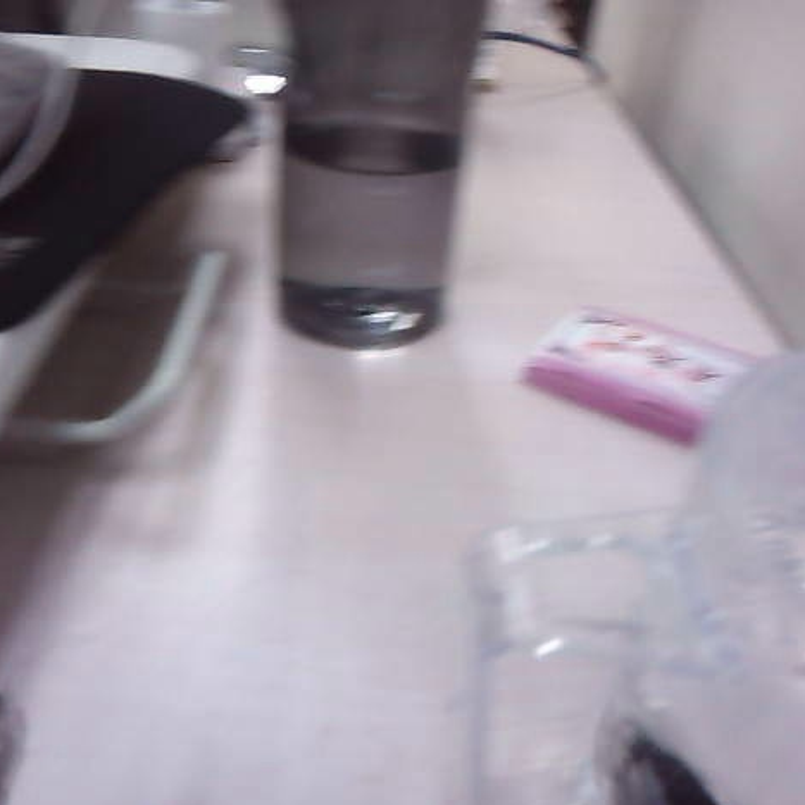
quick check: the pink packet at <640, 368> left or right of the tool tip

right

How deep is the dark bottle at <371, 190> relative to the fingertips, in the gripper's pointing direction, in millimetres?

202 millimetres

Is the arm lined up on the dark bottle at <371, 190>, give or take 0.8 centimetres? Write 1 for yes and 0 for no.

0

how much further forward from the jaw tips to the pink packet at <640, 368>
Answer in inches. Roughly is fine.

7 inches

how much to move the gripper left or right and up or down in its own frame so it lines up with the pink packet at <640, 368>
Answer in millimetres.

97 millimetres right / 40 millimetres down

